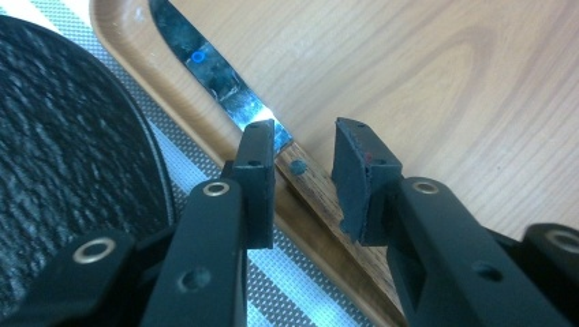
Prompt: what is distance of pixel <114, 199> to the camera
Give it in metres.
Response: 0.12 m

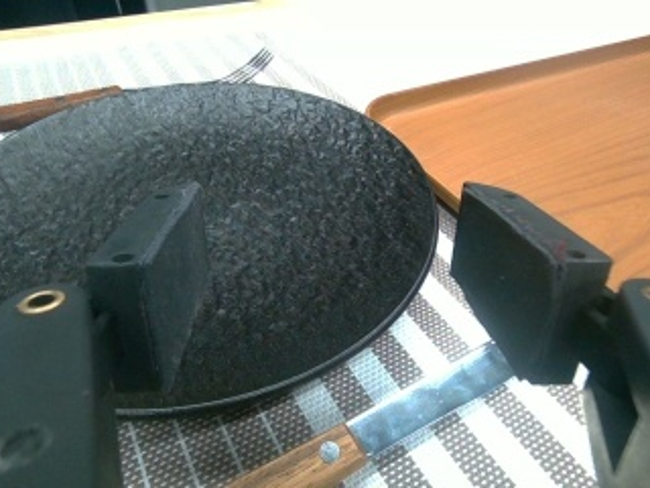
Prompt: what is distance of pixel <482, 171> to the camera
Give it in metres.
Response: 0.25 m

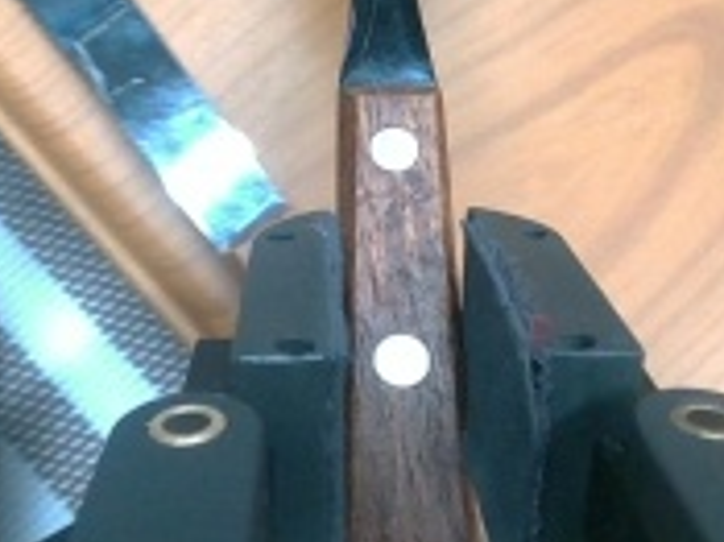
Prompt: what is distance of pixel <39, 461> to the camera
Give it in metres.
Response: 0.16 m

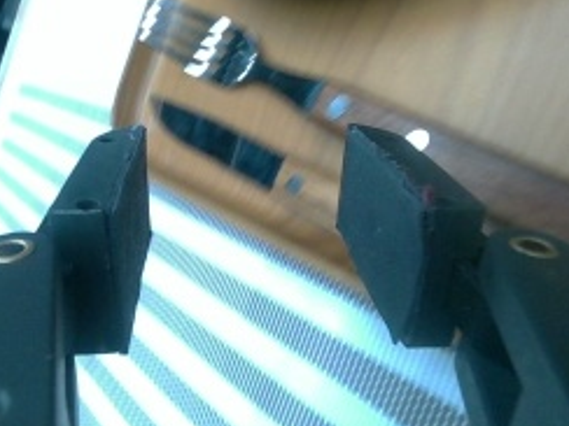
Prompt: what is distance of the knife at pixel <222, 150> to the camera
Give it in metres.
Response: 0.19 m

